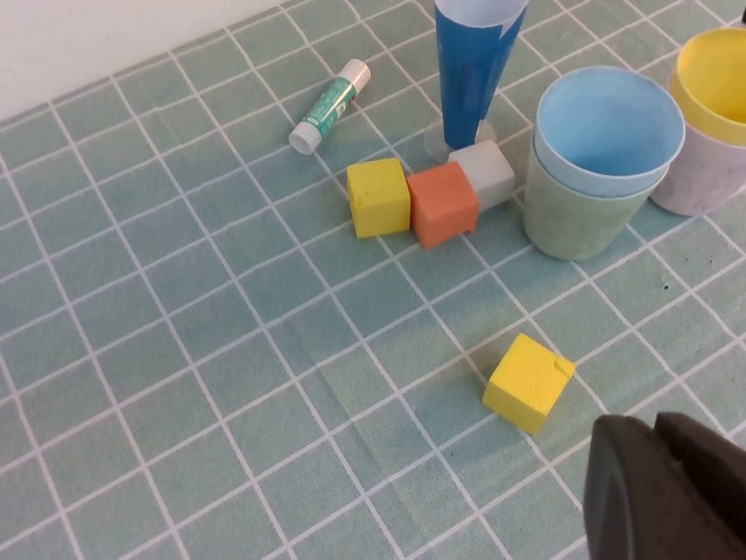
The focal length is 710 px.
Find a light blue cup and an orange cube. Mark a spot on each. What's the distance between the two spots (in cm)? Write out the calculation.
Light blue cup: pixel (610, 127), depth ≈ 42.0 cm
Orange cube: pixel (444, 197), depth ≈ 43.7 cm
Offset across the image ≈ 10.3 cm
Depth offset = 43.7 − 42.0 = 1.7 cm
Total distance = √(offset across the image² + depth offset²) = √(10.3² + 1.7²) = 10.4 cm
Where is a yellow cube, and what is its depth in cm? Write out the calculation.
Position in the image: (529, 379)
Opposite edges: (506, 417), (547, 350)
Size in the image = √((547 − 506)² + (417 − 350)²) = 79 px
True size ≈ 4.5 cm
Depth = focal length × true size / size in the image = 710 × 4.5 / 79 = 40.4 cm
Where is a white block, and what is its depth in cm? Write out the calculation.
Position in the image: (483, 162)
Opposite edges: (469, 147), (503, 201)
Size in the image = √((503 − 469)² + (201 − 147)²) = 64 px
True size ≈ 4.3 cm
Depth = focal length × true size / size in the image = 710 × 4.3 / 64 = 47.7 cm
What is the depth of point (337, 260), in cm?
45.9
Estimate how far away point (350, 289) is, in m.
0.448
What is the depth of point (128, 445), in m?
0.402
